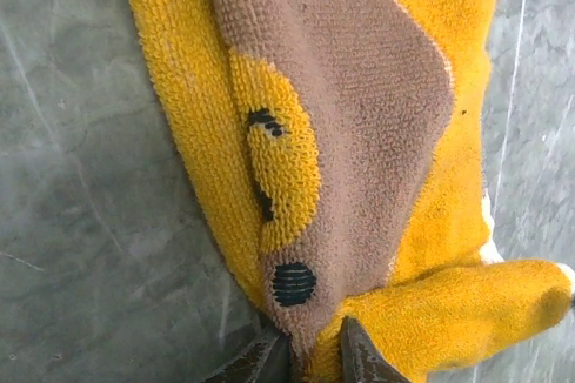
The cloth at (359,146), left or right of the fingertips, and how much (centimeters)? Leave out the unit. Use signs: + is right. 1.2
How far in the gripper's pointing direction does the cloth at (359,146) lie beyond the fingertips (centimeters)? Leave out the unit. 2.8
